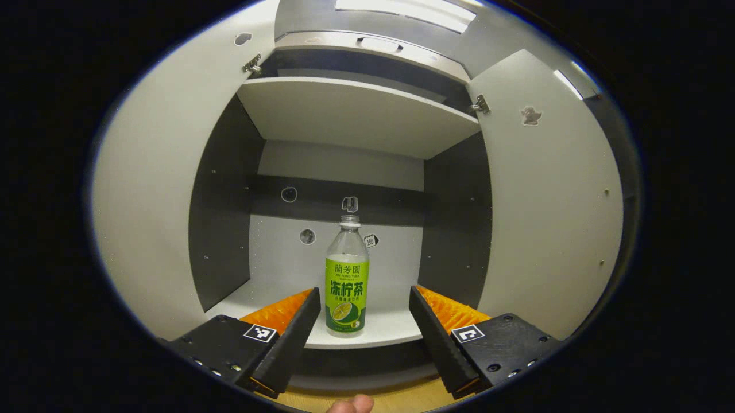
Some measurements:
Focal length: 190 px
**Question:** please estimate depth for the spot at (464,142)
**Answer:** Around 34.9 cm

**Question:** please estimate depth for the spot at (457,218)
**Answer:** Around 36.4 cm

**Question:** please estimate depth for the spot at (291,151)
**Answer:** Around 42.4 cm

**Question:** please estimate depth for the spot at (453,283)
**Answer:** Around 33.5 cm

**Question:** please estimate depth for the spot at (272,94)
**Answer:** Around 23.8 cm

